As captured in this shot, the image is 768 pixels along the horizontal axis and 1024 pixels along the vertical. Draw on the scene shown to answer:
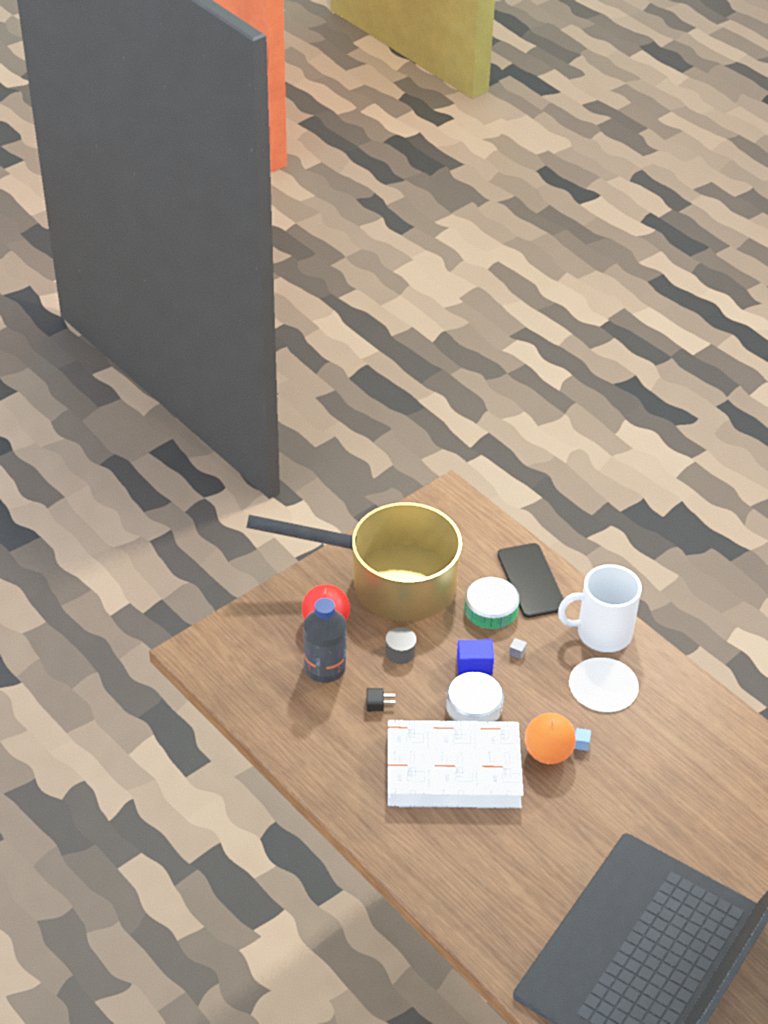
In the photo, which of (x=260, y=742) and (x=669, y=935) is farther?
(x=260, y=742)

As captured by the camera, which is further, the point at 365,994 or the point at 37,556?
the point at 37,556

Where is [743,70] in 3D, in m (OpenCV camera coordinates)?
(1.062, -1.305, 5.273)

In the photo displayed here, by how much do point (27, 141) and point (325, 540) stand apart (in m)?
2.565

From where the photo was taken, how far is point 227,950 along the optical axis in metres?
3.169

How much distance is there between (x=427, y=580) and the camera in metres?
2.734

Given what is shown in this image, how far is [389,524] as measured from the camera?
286.9 cm

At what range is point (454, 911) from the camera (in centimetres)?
242.9

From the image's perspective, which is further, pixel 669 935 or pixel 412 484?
pixel 412 484

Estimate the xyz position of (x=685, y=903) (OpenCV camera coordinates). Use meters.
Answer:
(0.411, 0.533, 2.430)

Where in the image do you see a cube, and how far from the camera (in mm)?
[517,648], 2736 mm

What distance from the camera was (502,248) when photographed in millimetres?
4637

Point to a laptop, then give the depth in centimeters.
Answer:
[643,944], 238.4 centimeters

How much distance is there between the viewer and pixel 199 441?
4.098m

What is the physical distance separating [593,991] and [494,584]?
706 mm

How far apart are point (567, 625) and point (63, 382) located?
186.8 centimetres

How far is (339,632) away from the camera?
8.669 ft

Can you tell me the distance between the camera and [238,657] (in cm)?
273.7

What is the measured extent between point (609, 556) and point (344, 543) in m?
1.214
